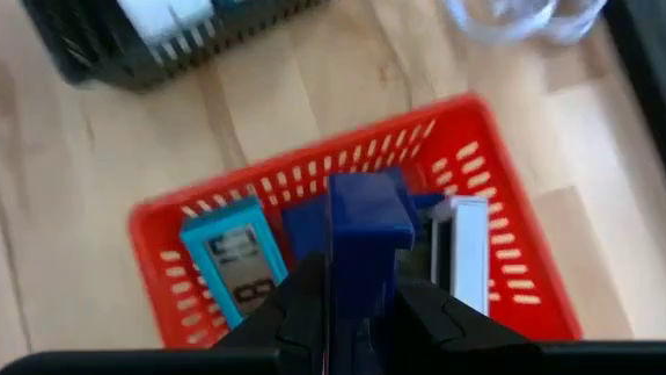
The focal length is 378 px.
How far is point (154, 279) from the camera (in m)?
0.142
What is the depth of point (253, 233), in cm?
15.9
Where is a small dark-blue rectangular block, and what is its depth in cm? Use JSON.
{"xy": [366, 227], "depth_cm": 7.0}
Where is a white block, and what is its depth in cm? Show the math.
Pixel: (470, 255)
Opposite edges: (429, 255), (488, 255)
Size in the image = 488 - 429 = 59 px
Physical size ≈ 2.5 cm
Depth = focal length · physical size / size in the image = 378 · 2.5 / 59 = 16.0 cm
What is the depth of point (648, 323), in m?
0.205
